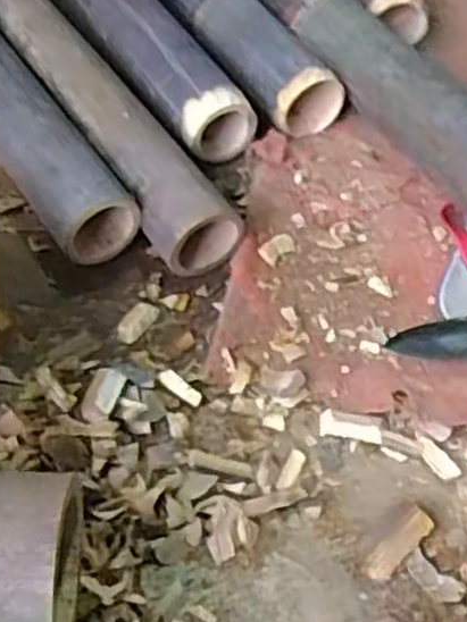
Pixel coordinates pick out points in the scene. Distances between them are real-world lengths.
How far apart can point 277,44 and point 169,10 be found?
0.098 metres

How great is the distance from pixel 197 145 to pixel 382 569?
1.036ft

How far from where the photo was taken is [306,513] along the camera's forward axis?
1.500 feet

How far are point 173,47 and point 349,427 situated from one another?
315mm

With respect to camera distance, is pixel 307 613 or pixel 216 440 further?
pixel 216 440

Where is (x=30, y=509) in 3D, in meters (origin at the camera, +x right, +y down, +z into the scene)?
(-0.082, 0.080, 0.333)

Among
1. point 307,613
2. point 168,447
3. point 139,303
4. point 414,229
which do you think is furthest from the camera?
point 414,229

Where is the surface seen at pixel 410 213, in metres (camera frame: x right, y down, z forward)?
(0.126, -0.070, 0.599)

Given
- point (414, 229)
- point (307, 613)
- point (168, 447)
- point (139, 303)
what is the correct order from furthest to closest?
point (414, 229), point (139, 303), point (168, 447), point (307, 613)

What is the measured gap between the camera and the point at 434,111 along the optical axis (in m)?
0.577

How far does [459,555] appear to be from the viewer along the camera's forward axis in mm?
453

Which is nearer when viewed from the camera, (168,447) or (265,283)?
(168,447)

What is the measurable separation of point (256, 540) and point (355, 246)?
223 mm

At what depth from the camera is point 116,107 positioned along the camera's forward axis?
1.870 ft

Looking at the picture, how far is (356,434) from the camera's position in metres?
0.488

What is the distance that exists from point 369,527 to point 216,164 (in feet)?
0.951

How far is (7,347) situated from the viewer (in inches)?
19.55

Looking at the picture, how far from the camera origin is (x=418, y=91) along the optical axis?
1.936ft

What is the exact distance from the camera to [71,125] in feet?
1.830

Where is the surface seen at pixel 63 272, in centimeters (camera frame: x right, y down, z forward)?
(-11.3, -2.5, 54.1)

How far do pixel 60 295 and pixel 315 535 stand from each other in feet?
0.710

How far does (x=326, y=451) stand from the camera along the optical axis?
1.586ft
